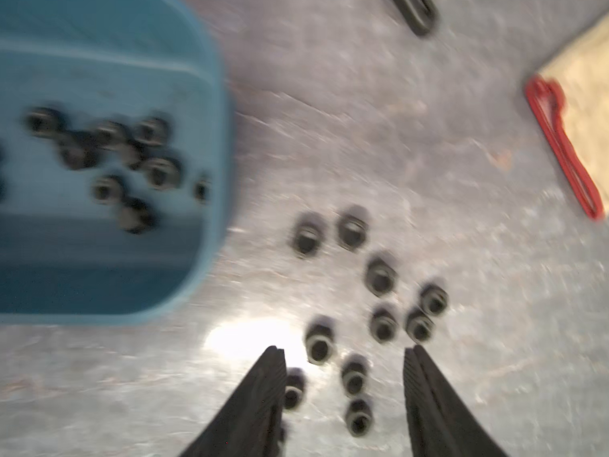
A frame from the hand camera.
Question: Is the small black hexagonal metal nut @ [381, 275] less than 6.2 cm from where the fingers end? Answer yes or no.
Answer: No

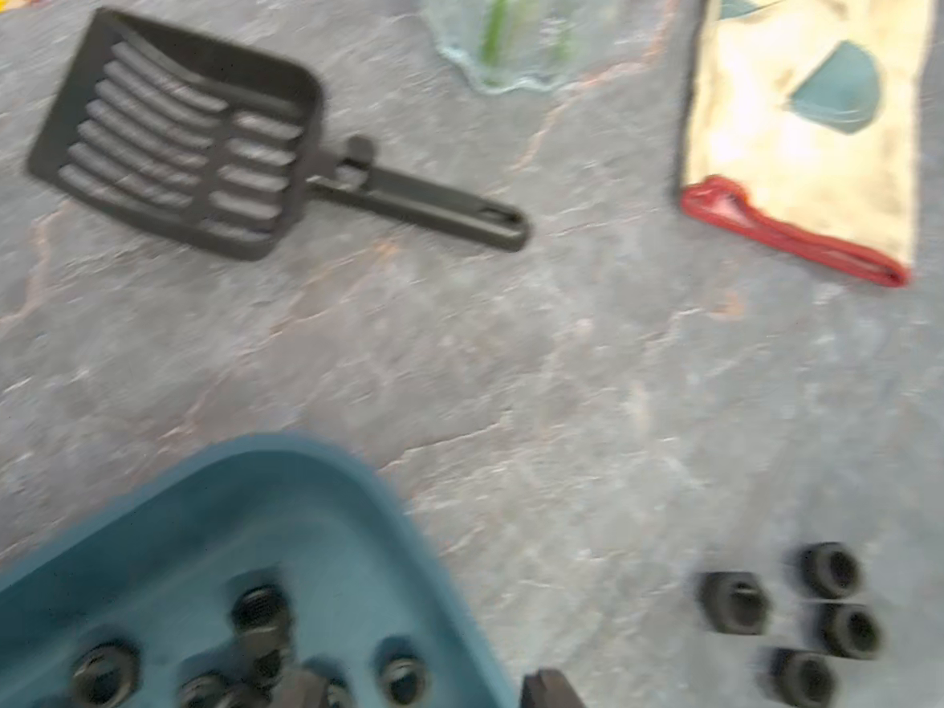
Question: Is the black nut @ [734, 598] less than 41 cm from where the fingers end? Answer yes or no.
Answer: Yes

